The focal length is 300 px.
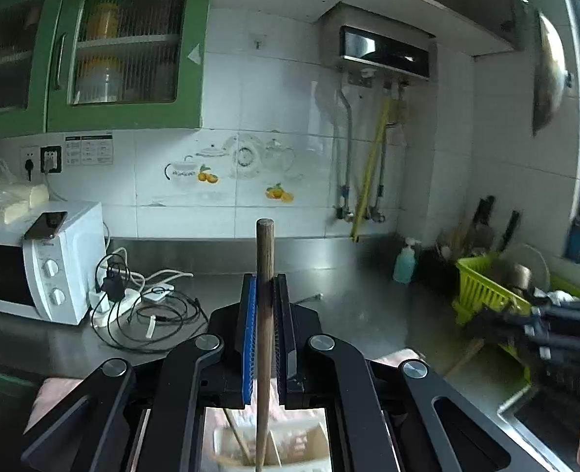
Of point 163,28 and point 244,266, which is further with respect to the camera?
point 244,266

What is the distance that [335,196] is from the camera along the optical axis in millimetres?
1070

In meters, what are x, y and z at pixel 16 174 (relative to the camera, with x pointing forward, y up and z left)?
(0.689, 0.182, 0.925)

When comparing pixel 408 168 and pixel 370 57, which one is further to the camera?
pixel 408 168

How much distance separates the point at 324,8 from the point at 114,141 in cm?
77.5

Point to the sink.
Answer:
(532, 418)

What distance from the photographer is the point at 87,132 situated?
0.749 meters

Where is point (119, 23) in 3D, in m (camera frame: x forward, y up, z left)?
(0.484, 0.487, 0.391)

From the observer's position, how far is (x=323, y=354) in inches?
2.87

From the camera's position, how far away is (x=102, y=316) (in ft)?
2.040

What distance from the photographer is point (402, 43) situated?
2.500 feet

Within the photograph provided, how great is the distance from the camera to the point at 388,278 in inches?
42.16

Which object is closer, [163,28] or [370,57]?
[163,28]

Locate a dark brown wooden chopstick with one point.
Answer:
(263,379)

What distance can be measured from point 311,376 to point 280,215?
3.180ft

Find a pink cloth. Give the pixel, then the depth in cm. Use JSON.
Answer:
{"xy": [49, 389], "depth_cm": 37.1}

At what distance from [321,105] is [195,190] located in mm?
508

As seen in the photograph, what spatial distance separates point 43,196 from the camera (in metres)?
0.684

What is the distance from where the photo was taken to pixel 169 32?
1.677 feet

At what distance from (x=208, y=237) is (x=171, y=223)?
132mm
